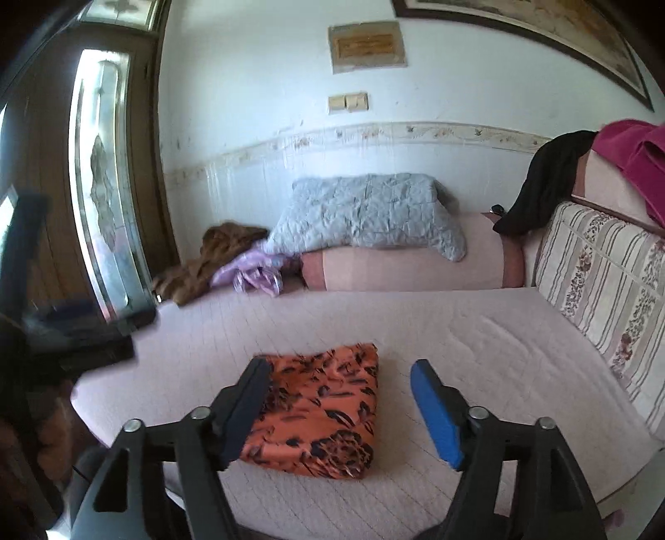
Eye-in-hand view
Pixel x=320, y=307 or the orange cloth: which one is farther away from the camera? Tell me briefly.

Farther: pixel x=320, y=307

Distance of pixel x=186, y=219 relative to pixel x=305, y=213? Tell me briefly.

Around 36.3 in, point to point.

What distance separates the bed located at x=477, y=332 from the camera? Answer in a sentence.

That's 21.7 in.

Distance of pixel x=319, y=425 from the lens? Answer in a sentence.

Pixel x=319, y=425 sits about 11.9 in away.

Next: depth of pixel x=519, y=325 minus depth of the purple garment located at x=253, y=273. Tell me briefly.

Close to -11.7 in.

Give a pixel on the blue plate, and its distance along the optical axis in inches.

I can't see the blue plate here.

